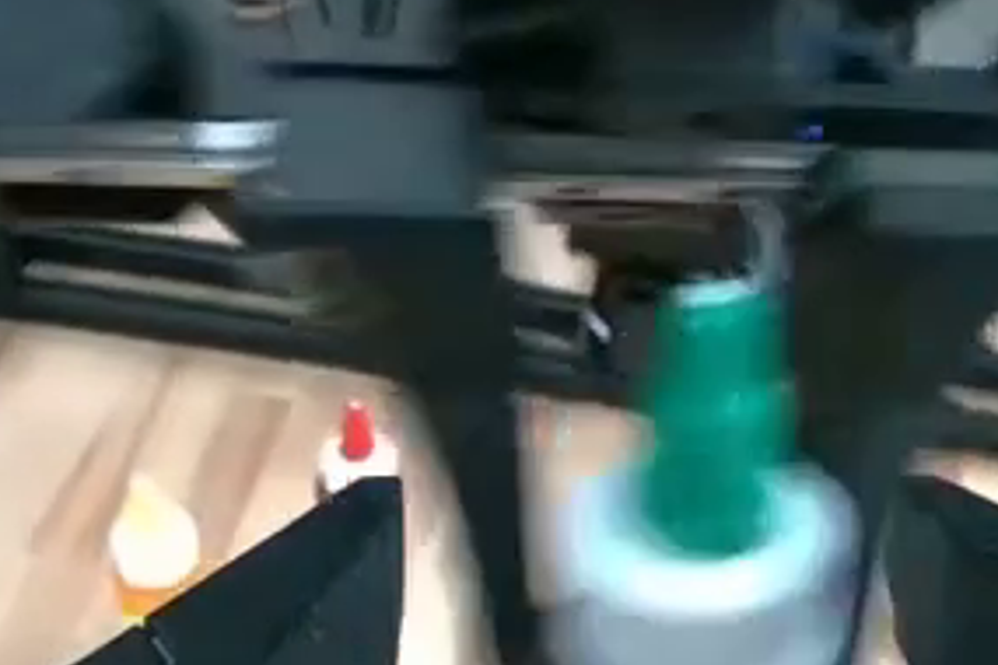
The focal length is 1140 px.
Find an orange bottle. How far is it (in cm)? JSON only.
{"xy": [155, 526], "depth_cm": 40.1}
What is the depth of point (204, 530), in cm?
53.1
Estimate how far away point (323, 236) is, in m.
0.119
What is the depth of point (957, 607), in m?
0.090
